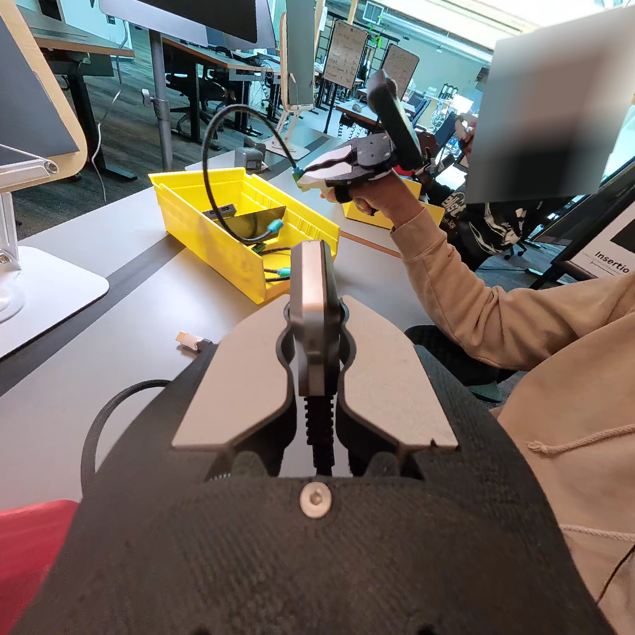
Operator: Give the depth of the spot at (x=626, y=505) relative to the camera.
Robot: I'd estimate 24.9 cm.
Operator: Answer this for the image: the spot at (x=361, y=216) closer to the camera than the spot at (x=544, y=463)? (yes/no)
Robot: No
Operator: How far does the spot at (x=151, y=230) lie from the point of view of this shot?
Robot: That's 52.1 cm.
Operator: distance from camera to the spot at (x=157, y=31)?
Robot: The spot at (x=157, y=31) sits about 50.3 cm away.
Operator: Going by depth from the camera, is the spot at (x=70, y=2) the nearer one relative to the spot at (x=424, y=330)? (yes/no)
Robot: No
